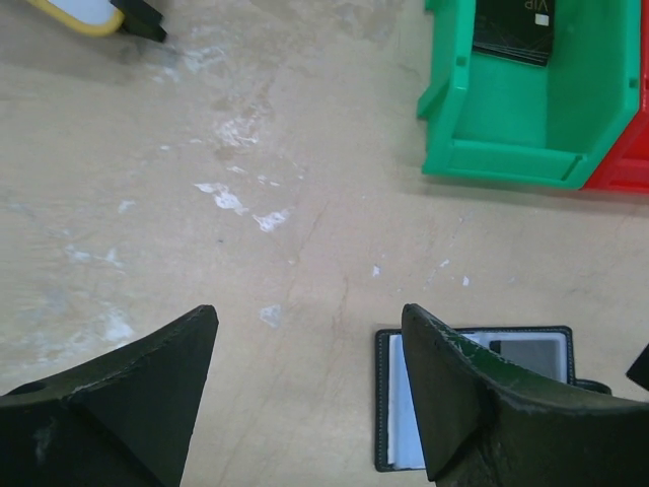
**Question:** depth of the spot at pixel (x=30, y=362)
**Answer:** Roughly 0.275 m.

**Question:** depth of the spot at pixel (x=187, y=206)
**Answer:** Roughly 0.292 m.

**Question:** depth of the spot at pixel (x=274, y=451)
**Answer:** Roughly 0.286 m.

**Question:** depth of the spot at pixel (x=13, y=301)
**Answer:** Roughly 0.277 m.

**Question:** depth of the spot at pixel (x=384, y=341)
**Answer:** Roughly 0.291 m.

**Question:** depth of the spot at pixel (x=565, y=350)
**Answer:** Roughly 0.305 m.

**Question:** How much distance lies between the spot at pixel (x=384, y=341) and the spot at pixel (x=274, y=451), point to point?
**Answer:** Roughly 0.114 m.

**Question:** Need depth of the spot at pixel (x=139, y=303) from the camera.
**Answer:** Roughly 0.284 m.

